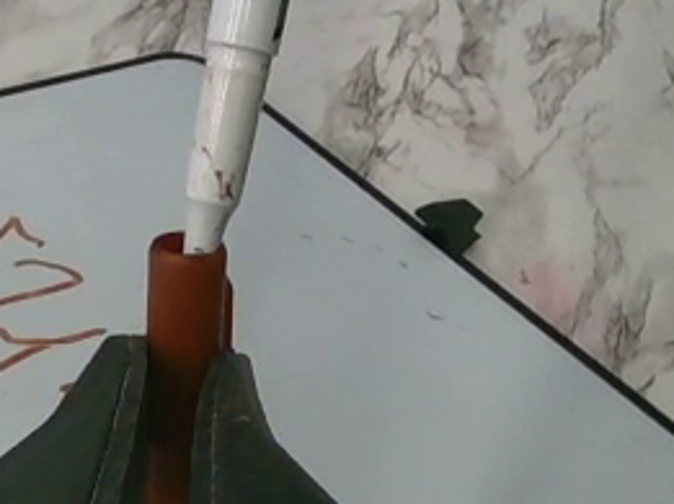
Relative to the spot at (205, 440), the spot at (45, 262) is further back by 10.9 in.
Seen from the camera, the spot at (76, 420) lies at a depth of 4.3 in.
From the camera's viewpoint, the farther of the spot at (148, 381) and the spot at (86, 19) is the spot at (86, 19).
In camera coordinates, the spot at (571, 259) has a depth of 18.2 in.
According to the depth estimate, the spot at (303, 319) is 15.3 in from the camera.
